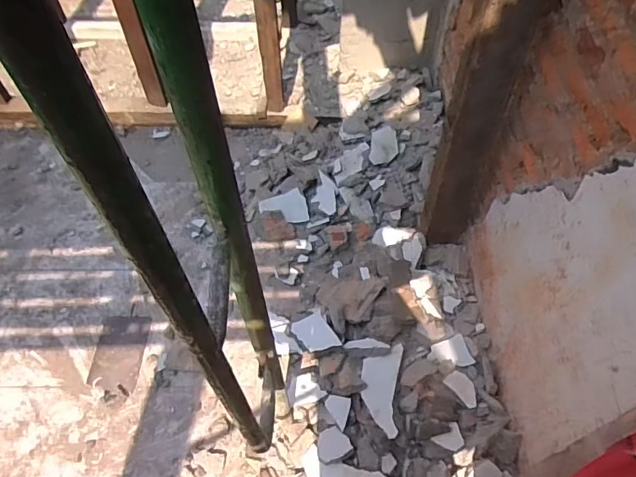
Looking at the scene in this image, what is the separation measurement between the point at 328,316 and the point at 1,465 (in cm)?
94.3

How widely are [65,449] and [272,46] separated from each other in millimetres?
1385

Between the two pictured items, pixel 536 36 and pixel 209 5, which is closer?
pixel 536 36

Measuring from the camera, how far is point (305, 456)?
122.9 cm

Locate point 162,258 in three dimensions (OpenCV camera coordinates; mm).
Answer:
(-96, 12, 295)

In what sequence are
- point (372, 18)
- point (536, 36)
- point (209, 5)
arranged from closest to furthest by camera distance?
point (536, 36) → point (372, 18) → point (209, 5)

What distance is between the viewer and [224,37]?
7.330ft

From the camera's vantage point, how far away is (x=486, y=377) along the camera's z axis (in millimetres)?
1261

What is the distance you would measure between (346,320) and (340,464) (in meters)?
0.38

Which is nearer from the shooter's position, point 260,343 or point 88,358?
point 260,343

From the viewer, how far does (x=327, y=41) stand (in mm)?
2179

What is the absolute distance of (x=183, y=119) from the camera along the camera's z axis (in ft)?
1.38

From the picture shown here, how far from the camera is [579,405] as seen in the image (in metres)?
0.89

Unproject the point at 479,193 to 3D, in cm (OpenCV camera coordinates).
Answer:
(48.1, -13.3, 141.6)

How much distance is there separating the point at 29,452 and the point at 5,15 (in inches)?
56.25

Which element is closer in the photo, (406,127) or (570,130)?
(570,130)

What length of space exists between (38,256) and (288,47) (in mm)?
1339

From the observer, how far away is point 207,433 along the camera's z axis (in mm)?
1288

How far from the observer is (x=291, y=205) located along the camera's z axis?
1.67m

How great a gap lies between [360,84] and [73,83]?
1.86m

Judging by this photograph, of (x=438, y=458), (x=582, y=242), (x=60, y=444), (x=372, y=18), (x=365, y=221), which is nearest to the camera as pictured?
(x=582, y=242)

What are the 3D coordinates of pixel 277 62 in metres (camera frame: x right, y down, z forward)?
(-0.147, -0.639, 1.733)

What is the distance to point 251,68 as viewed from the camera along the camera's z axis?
2.15m
